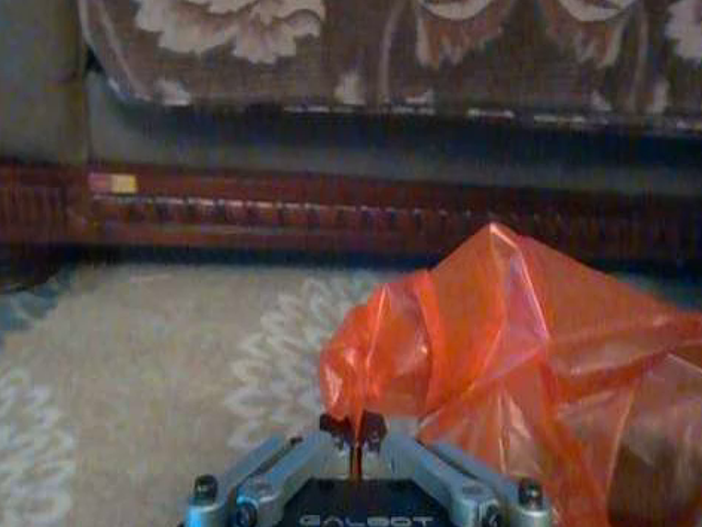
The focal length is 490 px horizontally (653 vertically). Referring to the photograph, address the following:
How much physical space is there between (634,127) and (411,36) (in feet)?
1.063

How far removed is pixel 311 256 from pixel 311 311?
0.114 metres

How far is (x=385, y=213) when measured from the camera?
2.346 ft

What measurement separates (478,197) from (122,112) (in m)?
0.504

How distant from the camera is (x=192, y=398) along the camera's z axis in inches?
23.58

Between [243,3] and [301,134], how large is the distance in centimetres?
18.0

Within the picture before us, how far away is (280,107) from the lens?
0.550 m

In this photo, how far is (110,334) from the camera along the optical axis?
2.122 ft

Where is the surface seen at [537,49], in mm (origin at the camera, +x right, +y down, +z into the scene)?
(217, -187, 577)

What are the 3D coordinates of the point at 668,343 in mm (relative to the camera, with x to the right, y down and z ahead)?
(143, 27, 226)

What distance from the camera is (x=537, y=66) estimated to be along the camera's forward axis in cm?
58.3

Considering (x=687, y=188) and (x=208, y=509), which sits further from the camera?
(x=687, y=188)

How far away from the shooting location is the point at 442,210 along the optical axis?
2.408ft

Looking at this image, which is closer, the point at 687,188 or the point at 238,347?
the point at 238,347

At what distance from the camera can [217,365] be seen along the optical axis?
0.644m

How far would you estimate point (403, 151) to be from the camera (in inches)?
27.20

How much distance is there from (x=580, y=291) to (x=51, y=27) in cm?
56.7

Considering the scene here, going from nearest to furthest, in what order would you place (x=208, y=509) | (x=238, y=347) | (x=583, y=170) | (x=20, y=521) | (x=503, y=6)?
(x=208, y=509)
(x=20, y=521)
(x=503, y=6)
(x=238, y=347)
(x=583, y=170)

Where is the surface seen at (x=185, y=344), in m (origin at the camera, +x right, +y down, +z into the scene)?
(-0.229, 0.084, 0.659)

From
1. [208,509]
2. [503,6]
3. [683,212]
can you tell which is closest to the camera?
[208,509]

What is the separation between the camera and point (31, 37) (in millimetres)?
524

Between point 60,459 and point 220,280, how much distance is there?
0.307m

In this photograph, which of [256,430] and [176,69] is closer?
[176,69]
